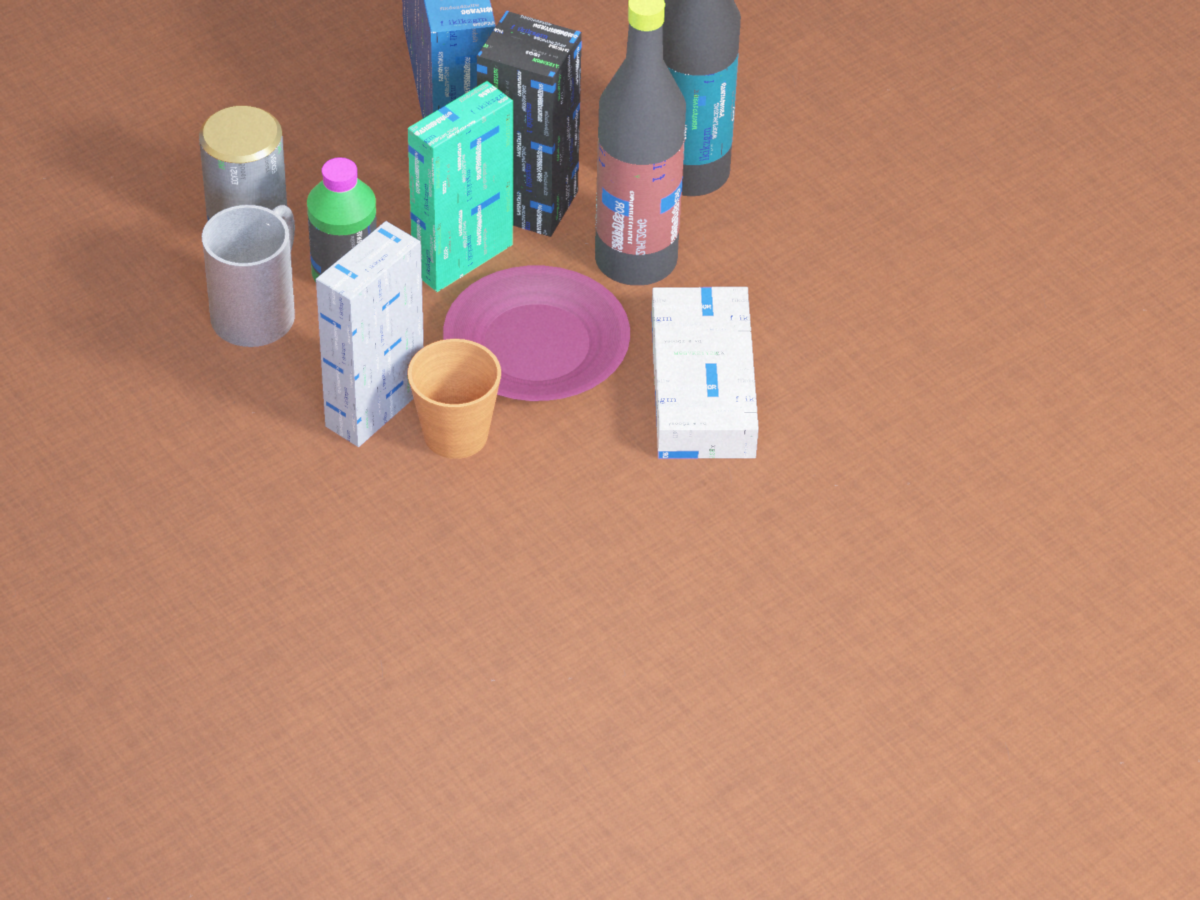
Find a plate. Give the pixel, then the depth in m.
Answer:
(543,330), 2.883 m

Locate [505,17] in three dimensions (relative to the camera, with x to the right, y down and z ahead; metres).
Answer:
(-0.084, -0.384, 2.870)

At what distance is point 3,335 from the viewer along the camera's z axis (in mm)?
2871

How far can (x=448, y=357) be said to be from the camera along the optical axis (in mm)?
2778

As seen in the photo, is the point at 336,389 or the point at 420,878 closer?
the point at 420,878

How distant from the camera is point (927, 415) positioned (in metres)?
2.830

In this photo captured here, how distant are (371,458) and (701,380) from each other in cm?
29.3

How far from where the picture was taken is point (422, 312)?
2900 mm

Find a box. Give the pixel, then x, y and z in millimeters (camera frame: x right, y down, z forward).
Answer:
(370,332), at (-192, -98, 2708)

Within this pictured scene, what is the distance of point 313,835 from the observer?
8.276 ft

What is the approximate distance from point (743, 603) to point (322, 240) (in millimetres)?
515

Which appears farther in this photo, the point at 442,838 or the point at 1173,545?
the point at 1173,545

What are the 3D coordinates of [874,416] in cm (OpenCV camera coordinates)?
(24.0, -2.9, 282.8)

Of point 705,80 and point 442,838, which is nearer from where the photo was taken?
point 442,838

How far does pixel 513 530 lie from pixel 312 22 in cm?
67.8

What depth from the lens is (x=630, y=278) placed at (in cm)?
292.2

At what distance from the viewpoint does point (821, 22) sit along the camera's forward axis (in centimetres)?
317.3

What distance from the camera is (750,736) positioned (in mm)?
2595

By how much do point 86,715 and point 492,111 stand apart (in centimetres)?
63.9
